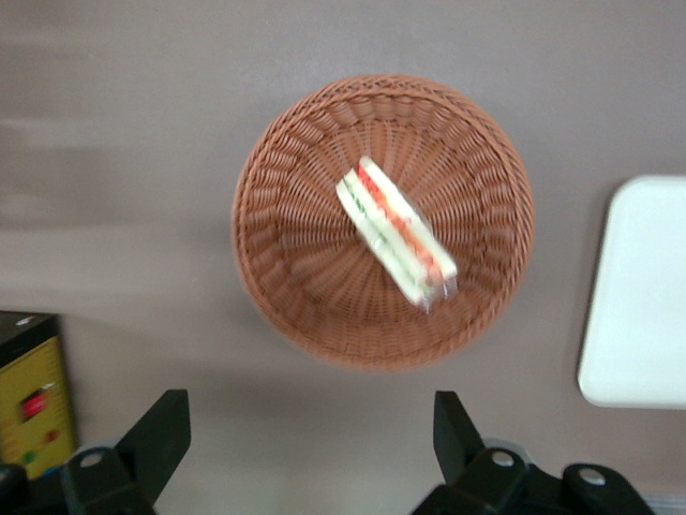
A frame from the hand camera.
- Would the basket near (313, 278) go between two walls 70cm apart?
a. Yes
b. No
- a.
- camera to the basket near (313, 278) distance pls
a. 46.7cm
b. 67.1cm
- a.
